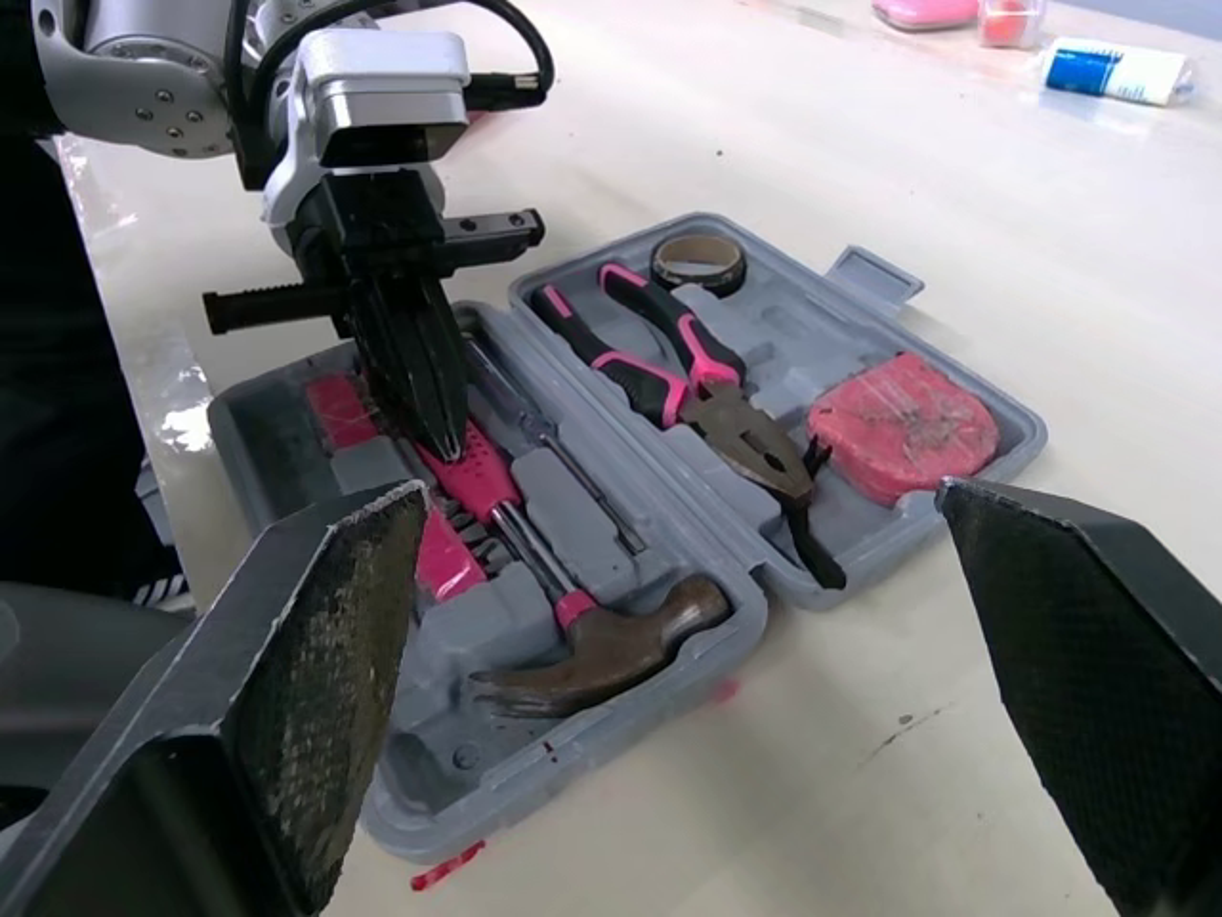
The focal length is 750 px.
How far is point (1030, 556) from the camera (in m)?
0.082
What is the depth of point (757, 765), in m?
0.204
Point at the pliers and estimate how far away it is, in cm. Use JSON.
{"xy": [753, 444], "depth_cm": 26.5}
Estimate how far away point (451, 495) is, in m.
0.257
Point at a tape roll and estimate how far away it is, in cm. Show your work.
Location: (711, 262)
Edge pixels: (654, 255), (746, 271)
Apparent size = sqrt((746 - 654)^2 + (271 - 255)^2) = 93 px
Real size ≈ 4.5 cm
Distance = focal length * real size / apparent size = 750 * 4.5 / 93 = 36.3 cm
